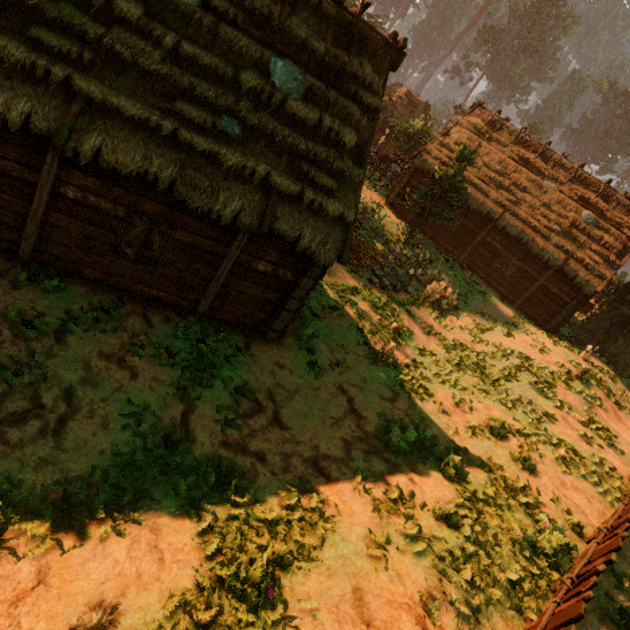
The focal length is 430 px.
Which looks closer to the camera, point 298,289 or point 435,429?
point 298,289

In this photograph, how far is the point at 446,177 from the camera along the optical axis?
22.2 metres

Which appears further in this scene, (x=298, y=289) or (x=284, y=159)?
(x=298, y=289)

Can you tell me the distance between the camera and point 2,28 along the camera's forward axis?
676cm

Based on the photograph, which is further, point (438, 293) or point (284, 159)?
point (438, 293)

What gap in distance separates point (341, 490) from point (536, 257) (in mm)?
20249

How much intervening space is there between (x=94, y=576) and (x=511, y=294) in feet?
78.6

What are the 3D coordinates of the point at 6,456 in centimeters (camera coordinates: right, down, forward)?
(-448, 200, 643)

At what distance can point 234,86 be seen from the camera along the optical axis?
349 inches

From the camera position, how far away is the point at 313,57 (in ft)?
32.2

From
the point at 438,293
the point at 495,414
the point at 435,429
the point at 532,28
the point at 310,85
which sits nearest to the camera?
the point at 310,85

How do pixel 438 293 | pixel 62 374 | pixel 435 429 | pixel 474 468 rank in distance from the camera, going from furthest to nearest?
pixel 438 293 → pixel 435 429 → pixel 474 468 → pixel 62 374

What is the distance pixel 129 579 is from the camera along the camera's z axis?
5815 millimetres

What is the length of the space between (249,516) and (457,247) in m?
22.1

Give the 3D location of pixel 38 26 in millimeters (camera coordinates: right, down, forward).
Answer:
(-4862, -5077, 6961)

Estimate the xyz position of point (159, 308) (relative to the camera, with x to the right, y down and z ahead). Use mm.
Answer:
(-3799, -210, 10457)

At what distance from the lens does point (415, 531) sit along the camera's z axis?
7721 millimetres

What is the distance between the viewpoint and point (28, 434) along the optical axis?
679cm

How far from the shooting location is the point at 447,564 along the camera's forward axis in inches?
288

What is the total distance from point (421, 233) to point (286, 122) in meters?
18.6

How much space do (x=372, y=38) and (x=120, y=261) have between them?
8.51 metres

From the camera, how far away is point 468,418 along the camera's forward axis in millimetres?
12731

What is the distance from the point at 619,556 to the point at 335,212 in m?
9.77
